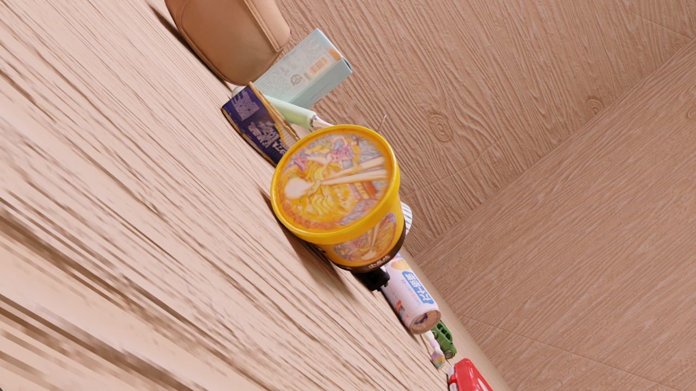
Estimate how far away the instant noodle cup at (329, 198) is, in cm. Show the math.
Opposite edges: (353, 125), (353, 272)
Physical size: about 14.4 cm
Size in pixels = 272 - 125 = 147 px
Focal length: about 500 px
Distance = focal length * physical size / size in pixels = 500 * 14.4 / 147 = 49.0 cm
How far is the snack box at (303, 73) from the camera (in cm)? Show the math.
Opposite edges: (265, 96), (329, 40)
Physical size: about 13.2 cm
Size in pixels = sqrt((329 - 265)^2 + (96 - 40)^2) = 85 px
Distance = focal length * physical size / size in pixels = 500 * 13.2 / 85 = 77.6 cm
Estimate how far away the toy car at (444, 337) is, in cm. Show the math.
Opposite edges: (436, 324), (454, 356)
Physical size: about 6.2 cm
Size in pixels = sqrt((454 - 436)^2 + (356 - 324)^2) = 37 px
Distance = focal length * physical size / size in pixels = 500 * 6.2 / 37 = 83.8 cm
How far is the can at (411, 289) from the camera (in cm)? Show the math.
Opposite edges: (384, 265), (431, 329)
Physical size: about 11.4 cm
Size in pixels = sqrt((431 - 384)^2 + (329 - 265)^2) = 79 px
Distance = focal length * physical size / size in pixels = 500 * 11.4 / 79 = 72.2 cm
